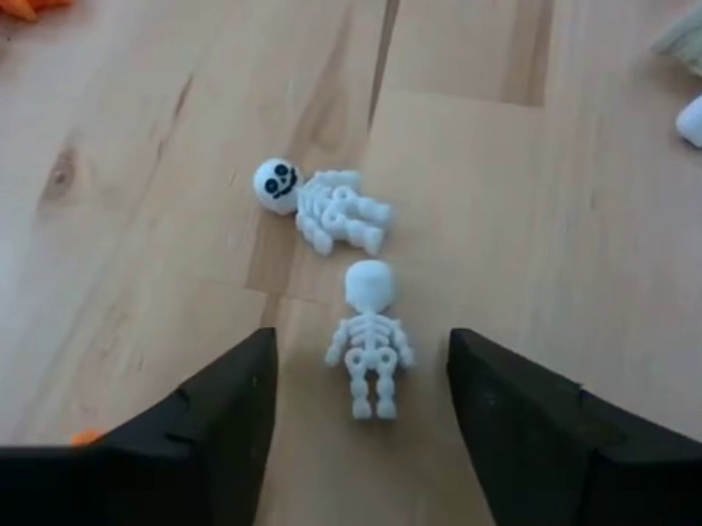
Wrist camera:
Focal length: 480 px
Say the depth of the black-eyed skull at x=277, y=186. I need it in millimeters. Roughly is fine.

114 mm

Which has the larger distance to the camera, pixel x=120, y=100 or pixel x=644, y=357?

pixel x=120, y=100

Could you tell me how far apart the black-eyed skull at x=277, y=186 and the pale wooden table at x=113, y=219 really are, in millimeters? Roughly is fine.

48 mm

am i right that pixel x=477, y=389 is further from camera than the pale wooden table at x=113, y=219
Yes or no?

no

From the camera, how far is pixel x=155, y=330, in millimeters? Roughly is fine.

116 mm

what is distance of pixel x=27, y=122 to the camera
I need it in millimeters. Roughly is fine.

135 mm

